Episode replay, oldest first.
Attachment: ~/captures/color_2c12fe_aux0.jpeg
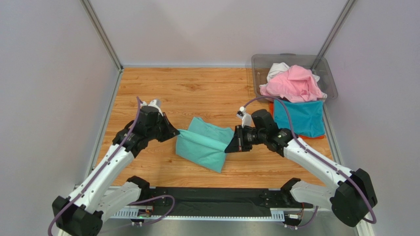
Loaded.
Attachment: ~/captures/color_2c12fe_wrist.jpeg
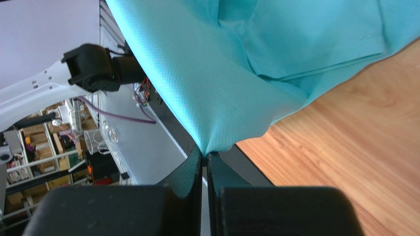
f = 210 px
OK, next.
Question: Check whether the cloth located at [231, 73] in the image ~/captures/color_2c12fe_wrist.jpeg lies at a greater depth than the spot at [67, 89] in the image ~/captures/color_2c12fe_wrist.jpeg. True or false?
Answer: False.

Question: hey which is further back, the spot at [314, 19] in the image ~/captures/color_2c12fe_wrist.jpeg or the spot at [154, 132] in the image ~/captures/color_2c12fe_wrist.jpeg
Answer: The spot at [154, 132] in the image ~/captures/color_2c12fe_wrist.jpeg.

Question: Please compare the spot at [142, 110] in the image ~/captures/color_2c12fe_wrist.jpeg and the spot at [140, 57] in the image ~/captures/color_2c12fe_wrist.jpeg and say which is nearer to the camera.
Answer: The spot at [140, 57] in the image ~/captures/color_2c12fe_wrist.jpeg.

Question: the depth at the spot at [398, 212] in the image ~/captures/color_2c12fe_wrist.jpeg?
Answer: 19.1cm.

